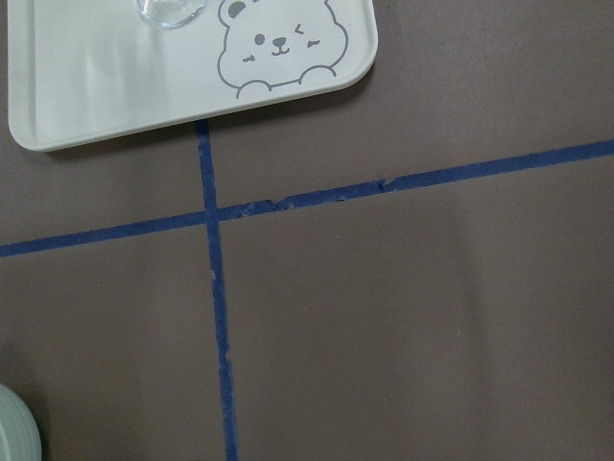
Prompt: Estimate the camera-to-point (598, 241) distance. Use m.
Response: 0.284

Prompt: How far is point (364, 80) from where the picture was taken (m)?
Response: 0.328

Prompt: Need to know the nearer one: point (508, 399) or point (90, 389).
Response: point (508, 399)

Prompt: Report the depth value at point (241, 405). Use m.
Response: 0.316

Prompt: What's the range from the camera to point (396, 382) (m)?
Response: 0.298

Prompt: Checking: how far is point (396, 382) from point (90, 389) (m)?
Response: 0.231

